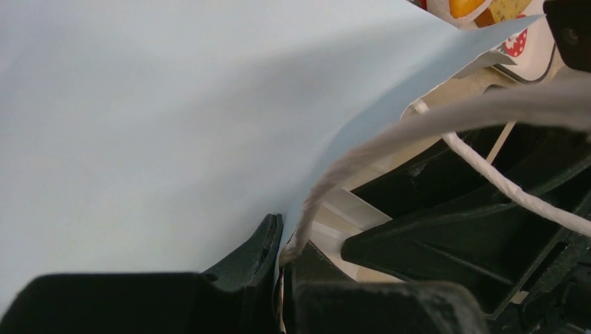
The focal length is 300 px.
Q1. Find the depth of pixel 398,261. (in millimeters) Answer in a sentence.
A1. In camera coordinates, pixel 398,261 has a depth of 152 mm.

Q2. Please report the distance between the lens and pixel 27,132. (in millimeters) Answer in a sentence.
A2. By my estimate, pixel 27,132 is 173 mm from the camera.

Q3. i need the depth for pixel 560,194
(in millimeters) Answer in a sentence.
A3. From where the picture was taken, pixel 560,194 is about 120 mm away.

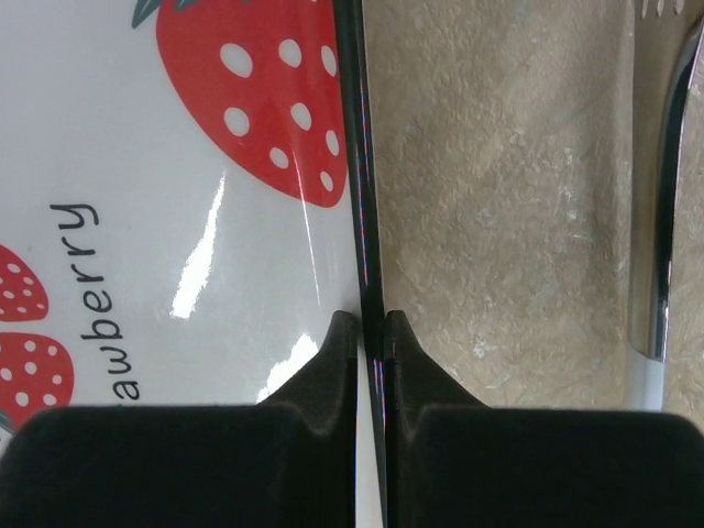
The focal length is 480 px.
Q4. Find the depth of pixel 72,285. (in millimeters) Answer in a sentence.
A4. In camera coordinates, pixel 72,285 has a depth of 169 mm.

Q5. Please report the distance between the lens and pixel 479,169. (in millimeters) Answer in a sentence.
A5. By my estimate, pixel 479,169 is 144 mm from the camera.

Q6. i need the depth for pixel 504,284
(in millimeters) Answer in a sentence.
A6. From where the picture was taken, pixel 504,284 is about 157 mm away.

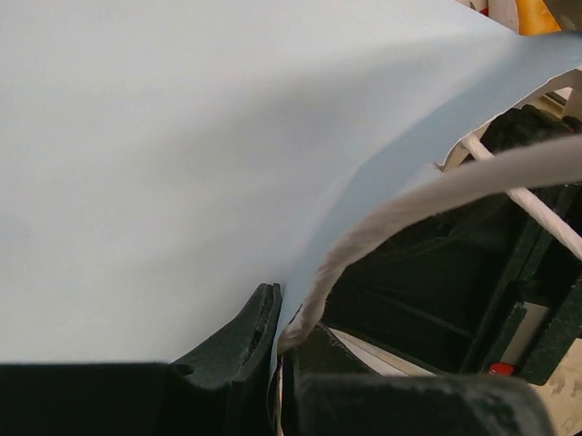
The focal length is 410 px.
Q7. Find the depth of pixel 8,269. (in millimeters) Answer in a sentence.
A7. In camera coordinates, pixel 8,269 has a depth of 185 mm.

Q8. Please report the distance between the lens and pixel 390,295. (in millimeters) Answer in a sentence.
A8. By my estimate, pixel 390,295 is 157 mm from the camera.

Q9. i need the depth for pixel 481,207
(in millimeters) Answer in a sentence.
A9. From where the picture was taken, pixel 481,207 is about 132 mm away.

